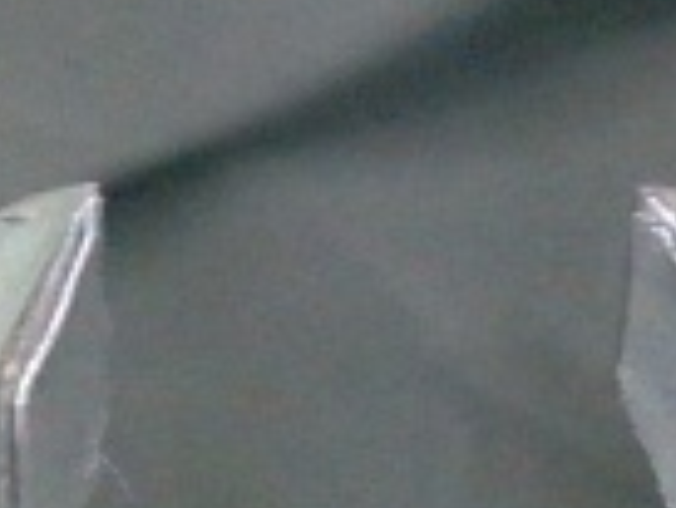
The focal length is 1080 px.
From the camera's point of view, which is nearer: the spot at x=402, y=466 or the spot at x=254, y=12?
=> The closer one is the spot at x=402, y=466.
From the camera's point of view, which is nearer: the spot at x=273, y=436 or the spot at x=56, y=318?
=> The closer one is the spot at x=56, y=318.
30 centimetres — is the spot at x=293, y=254 closer than that to the camera?
=> Yes
For this image, is the spot at x=392, y=249 less than 30 centimetres away from the camera?
=> Yes
What is the distance between the camera and the spot at x=259, y=308?
=> Looks like 12.4 centimetres.
Quick check: how far is the spot at x=402, y=466 from the spot at x=392, y=249?
=> Looks like 2.8 centimetres.
